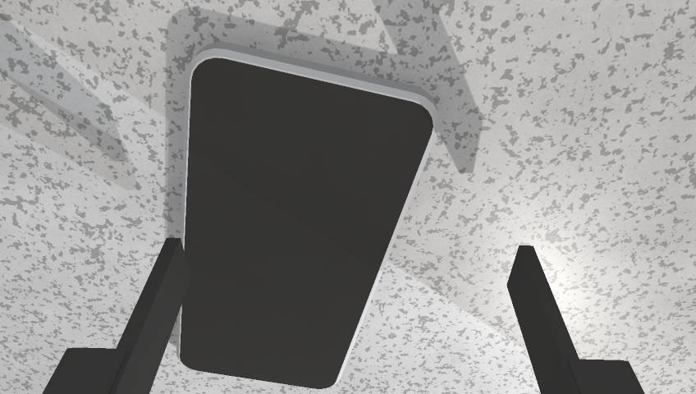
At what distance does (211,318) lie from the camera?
19.4 centimetres

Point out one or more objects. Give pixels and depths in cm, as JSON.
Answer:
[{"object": "phone", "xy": [290, 208], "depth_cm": 16.0}]

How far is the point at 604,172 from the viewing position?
158mm

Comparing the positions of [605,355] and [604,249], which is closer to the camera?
[604,249]

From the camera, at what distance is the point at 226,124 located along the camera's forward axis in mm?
142

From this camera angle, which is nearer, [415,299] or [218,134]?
[218,134]

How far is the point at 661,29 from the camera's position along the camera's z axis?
130 mm

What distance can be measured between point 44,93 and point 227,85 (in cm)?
5.9

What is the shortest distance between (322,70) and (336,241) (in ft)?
0.199

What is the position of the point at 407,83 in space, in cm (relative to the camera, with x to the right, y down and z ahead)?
(1.7, -3.3, 14.1)

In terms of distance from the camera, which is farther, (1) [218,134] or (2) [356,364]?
(2) [356,364]

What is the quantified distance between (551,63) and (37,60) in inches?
5.74

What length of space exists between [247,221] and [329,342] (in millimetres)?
70

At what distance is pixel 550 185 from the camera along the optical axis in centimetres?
16.2

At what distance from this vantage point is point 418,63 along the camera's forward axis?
13.8 cm

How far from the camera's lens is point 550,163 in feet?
0.514

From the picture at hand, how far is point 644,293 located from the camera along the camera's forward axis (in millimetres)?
191

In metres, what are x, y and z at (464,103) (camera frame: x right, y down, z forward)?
(0.034, -0.028, 0.145)
